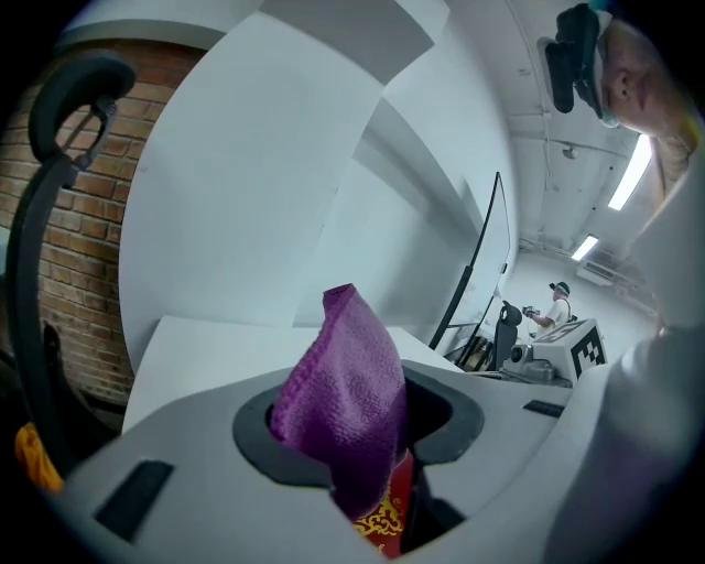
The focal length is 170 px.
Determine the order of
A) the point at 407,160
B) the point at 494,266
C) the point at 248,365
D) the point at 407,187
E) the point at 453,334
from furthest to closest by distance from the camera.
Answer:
the point at 453,334, the point at 494,266, the point at 407,187, the point at 407,160, the point at 248,365

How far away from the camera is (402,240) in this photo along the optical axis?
798 mm

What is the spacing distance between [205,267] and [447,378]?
0.386m

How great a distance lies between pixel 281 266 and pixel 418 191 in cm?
75.2

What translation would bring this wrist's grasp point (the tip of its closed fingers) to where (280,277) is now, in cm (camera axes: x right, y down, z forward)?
(-17.0, -6.0, 24.2)

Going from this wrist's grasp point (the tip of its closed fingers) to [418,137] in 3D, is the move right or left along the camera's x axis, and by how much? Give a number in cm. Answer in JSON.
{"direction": "right", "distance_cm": 22.1}

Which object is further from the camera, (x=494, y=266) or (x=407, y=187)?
(x=494, y=266)

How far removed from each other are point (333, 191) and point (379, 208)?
35.8cm

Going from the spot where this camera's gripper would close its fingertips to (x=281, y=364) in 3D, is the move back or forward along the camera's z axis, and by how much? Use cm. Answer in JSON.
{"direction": "forward", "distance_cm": 16.5}

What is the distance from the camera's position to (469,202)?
2.626ft

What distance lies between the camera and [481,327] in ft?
6.154

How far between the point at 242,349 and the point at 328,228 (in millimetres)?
453

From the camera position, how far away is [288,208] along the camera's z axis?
311 millimetres

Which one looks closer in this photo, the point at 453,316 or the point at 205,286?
the point at 205,286

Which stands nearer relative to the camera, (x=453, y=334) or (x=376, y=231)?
(x=376, y=231)

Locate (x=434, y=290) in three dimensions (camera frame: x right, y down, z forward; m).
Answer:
(0.608, 0.078, 1.167)

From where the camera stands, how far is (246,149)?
22.5 centimetres

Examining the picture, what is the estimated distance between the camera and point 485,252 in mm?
771

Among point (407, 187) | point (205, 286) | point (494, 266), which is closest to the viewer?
point (205, 286)

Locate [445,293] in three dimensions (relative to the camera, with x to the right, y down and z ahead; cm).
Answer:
(79.3, 11.8, 131.6)

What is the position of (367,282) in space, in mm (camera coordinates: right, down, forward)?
(65, 12, 759)

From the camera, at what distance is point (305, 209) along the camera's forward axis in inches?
13.08

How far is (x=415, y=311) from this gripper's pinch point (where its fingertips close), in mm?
1098

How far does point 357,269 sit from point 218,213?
535mm

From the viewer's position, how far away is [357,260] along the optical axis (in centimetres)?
68.6

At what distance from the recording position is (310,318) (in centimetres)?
65.0

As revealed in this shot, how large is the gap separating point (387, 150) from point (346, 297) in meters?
0.740
